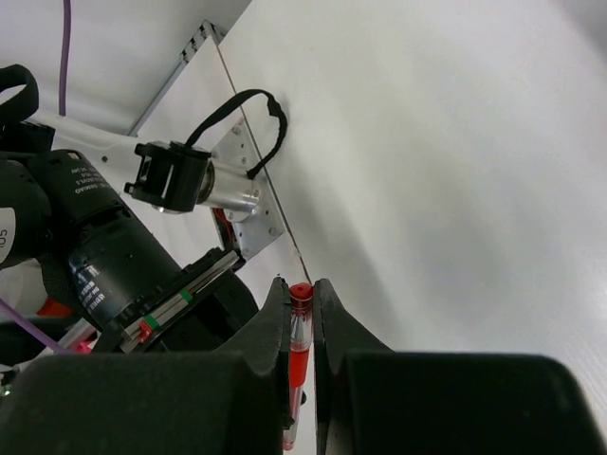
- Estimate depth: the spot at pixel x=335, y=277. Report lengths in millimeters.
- About 445 mm from the camera.
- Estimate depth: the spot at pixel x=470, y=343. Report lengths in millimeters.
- About 345 mm from the camera.
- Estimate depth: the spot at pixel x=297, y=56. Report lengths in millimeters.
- About 513 mm from the camera.
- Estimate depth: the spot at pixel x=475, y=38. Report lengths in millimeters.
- About 365 mm from the camera.
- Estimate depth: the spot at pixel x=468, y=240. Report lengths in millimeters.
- About 355 mm from the camera.
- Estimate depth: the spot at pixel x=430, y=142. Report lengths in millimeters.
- About 386 mm from the camera.
